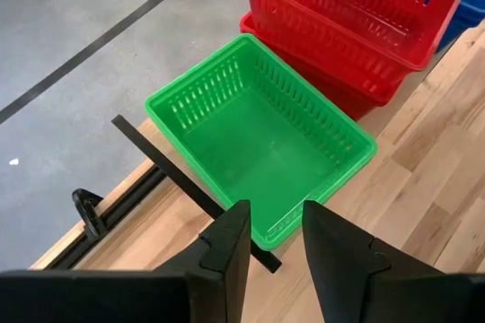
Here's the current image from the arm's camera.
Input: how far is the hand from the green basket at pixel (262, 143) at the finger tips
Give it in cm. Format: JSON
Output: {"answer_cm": 18.3}
